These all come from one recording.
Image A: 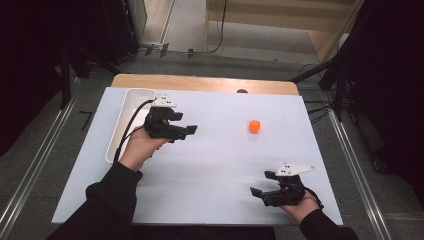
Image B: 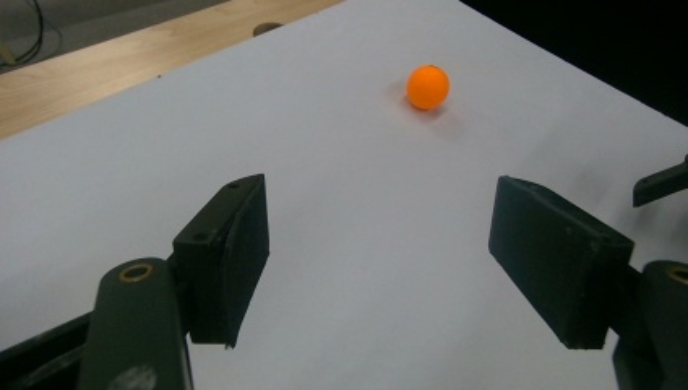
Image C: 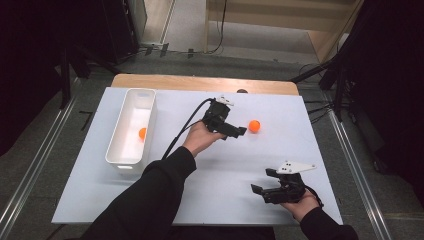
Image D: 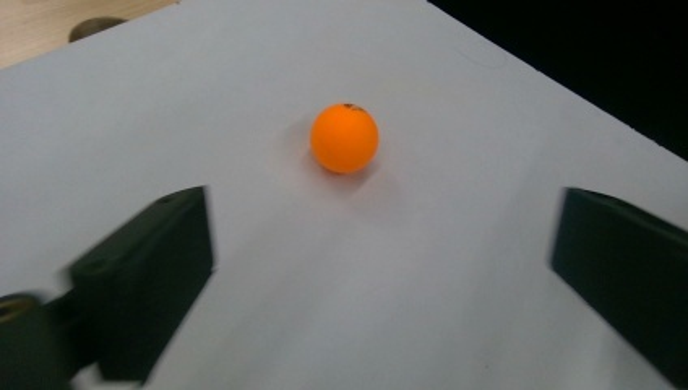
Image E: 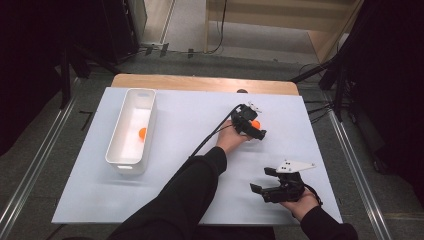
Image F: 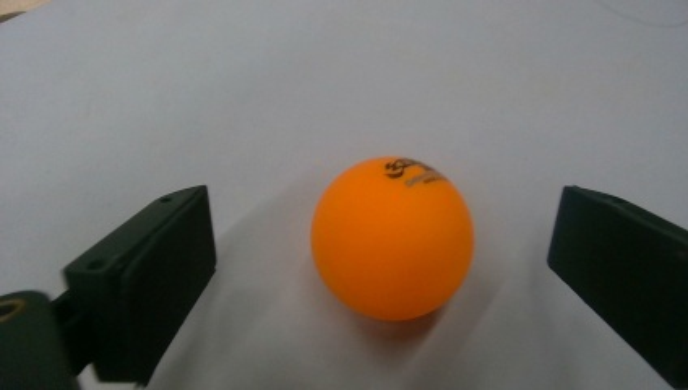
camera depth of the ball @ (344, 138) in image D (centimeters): 19.3
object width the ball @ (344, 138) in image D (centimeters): 4.1
